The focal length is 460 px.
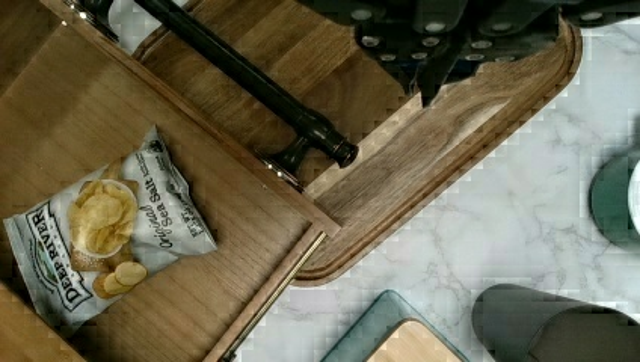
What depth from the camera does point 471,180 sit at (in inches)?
19.20

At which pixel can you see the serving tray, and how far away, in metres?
(393, 174), 0.466 metres

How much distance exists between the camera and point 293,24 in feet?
1.556

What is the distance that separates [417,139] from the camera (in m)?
0.465

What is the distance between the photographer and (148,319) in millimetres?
460

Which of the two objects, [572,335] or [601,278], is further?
[601,278]

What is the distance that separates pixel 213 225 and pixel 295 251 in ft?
0.357

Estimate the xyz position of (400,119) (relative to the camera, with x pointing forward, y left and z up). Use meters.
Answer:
(0.464, -0.073, 0.056)

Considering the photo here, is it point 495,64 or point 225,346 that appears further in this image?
point 495,64

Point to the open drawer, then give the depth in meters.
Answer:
(227, 219), 0.460 meters

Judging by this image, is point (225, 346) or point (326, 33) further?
point (326, 33)

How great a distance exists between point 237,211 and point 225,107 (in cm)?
10.7

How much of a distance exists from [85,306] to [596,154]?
1.701ft

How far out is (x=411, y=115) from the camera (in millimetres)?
464

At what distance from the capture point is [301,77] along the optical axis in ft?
1.546

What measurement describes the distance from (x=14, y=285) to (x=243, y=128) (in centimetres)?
27.4

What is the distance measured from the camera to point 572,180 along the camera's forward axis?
48.3cm

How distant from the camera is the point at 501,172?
0.487 meters

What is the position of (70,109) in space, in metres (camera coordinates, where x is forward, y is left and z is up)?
(0.481, 0.264, 0.069)
